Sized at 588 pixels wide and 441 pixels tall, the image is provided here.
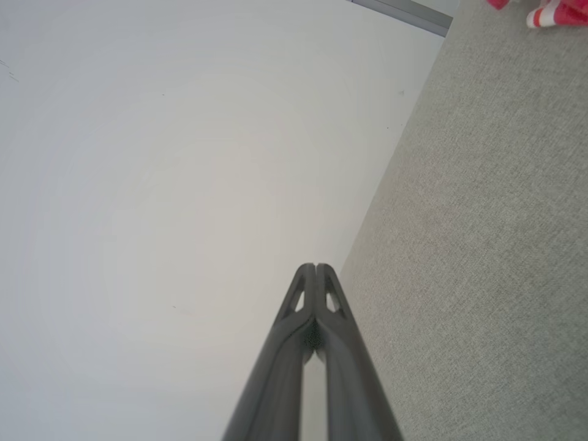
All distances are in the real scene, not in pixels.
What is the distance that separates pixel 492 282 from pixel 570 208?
2.16 inches

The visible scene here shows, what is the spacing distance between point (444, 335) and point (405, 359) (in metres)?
0.050

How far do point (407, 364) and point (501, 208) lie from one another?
0.135 m

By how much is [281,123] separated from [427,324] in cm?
48.6

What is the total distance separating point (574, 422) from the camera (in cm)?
10.9

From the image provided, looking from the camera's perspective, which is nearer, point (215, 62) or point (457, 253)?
point (457, 253)

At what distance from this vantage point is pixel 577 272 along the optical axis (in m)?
0.123

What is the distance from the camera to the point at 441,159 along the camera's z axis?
250 mm

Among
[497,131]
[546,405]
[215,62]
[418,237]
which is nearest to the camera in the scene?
[546,405]

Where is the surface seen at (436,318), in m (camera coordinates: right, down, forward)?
(0.101, 0.070, 0.204)

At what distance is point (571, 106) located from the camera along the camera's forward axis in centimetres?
14.5

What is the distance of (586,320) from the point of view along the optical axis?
0.115m

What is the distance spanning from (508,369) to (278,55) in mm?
574

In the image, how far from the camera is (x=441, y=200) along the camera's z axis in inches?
9.24

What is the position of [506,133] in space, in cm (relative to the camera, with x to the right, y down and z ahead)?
(13.3, -5.4, 18.2)

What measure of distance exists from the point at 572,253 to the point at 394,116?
52.4cm

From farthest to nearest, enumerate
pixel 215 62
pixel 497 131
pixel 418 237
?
pixel 215 62 → pixel 418 237 → pixel 497 131

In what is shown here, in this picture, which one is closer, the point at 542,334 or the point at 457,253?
the point at 542,334

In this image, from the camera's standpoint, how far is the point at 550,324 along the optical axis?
12.9 centimetres

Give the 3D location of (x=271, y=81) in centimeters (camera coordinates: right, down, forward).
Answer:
(-4.0, -25.2, 57.2)

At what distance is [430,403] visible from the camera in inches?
7.43

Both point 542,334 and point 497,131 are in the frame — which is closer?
point 542,334

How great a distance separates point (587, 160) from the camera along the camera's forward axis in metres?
0.131
